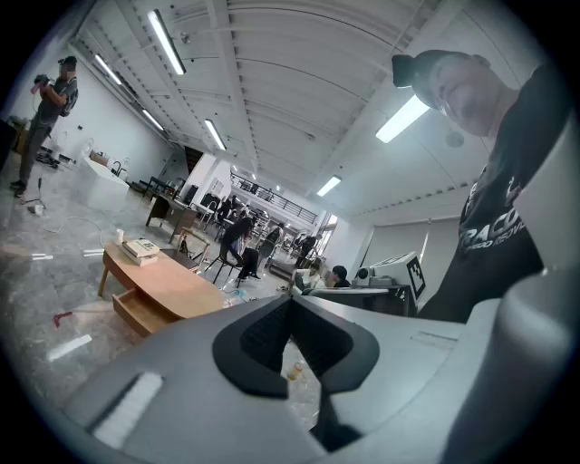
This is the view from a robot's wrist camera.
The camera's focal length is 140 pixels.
Distance, the surface at (284,168) to the surface at (294,283) (metres)?
Answer: 3.17 meters
When you look at this photo, can you tell me which of the two, the surface at (404,178) or the surface at (345,256), is positioned farther away from the camera that took it?
Answer: The surface at (345,256)
How much distance separates the camera from the table at (171,286) (metres)?
Answer: 0.69 meters
